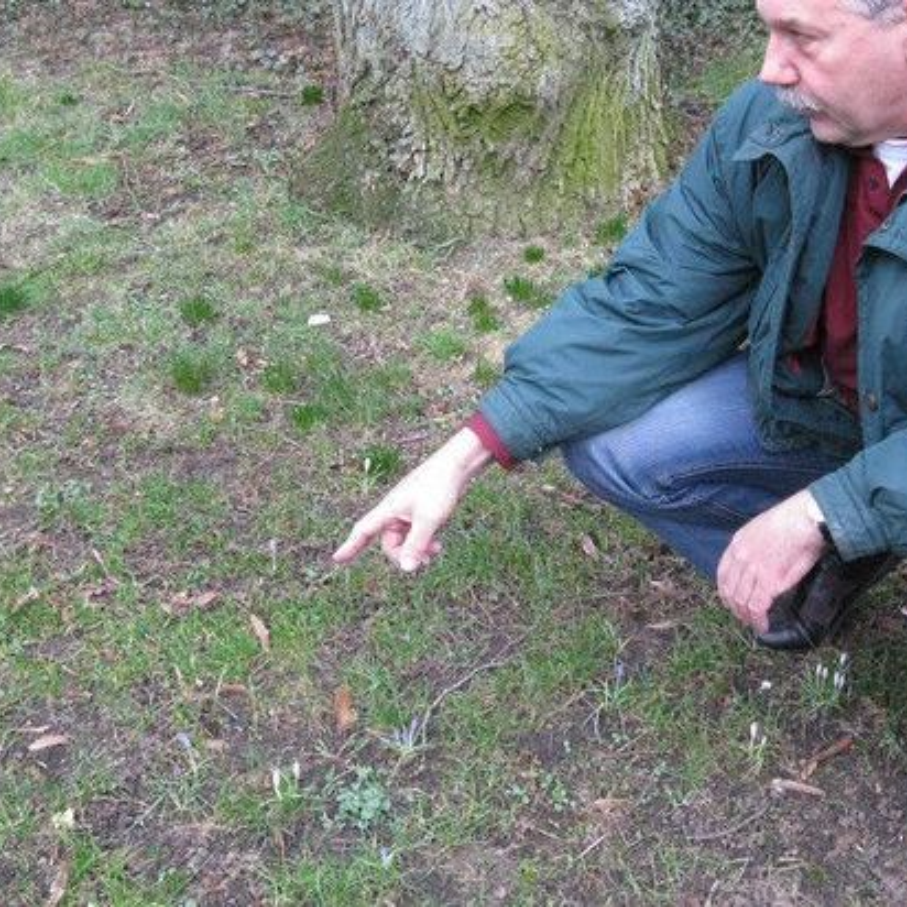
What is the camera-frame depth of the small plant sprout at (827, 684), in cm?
301.2
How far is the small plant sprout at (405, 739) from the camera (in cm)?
298.4
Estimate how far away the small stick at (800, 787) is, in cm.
285.7
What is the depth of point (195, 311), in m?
4.53
